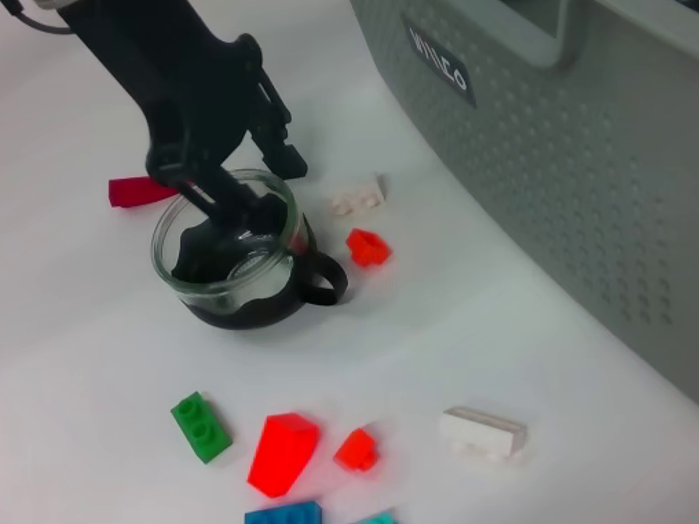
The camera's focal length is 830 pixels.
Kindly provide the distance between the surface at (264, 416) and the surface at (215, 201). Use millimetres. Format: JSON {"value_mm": 103}
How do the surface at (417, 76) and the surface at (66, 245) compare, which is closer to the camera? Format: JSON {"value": "surface at (417, 76)"}
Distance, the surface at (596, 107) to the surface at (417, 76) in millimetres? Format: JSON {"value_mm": 164}
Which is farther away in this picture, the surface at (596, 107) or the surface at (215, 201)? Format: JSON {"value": "surface at (215, 201)"}
